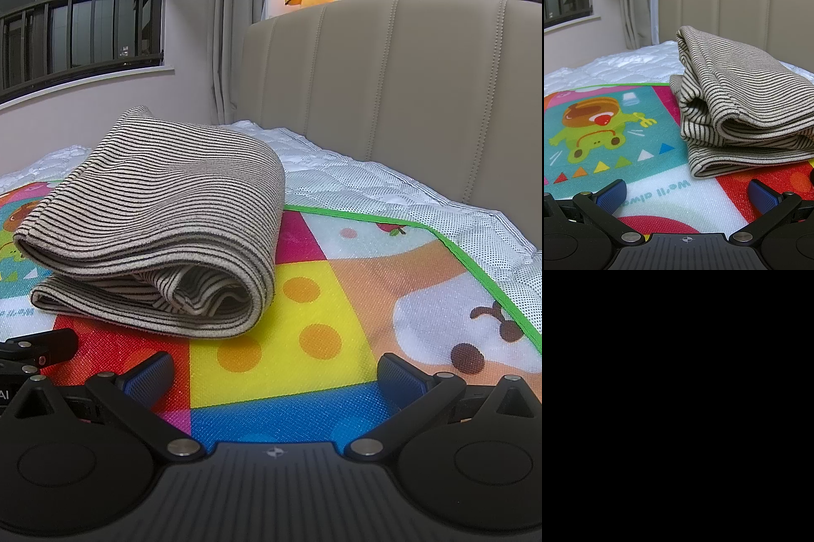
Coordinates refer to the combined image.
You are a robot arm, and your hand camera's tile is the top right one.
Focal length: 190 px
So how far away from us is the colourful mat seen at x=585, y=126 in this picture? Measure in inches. 9.2 in
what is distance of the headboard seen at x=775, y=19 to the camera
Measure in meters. 0.422 m
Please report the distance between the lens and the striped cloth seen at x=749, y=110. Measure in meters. 0.138 m
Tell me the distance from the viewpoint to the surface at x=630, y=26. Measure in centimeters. 163.2 cm
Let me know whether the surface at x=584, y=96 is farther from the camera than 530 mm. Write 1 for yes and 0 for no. 0
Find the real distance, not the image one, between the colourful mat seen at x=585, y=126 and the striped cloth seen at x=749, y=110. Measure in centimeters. 20.7 cm
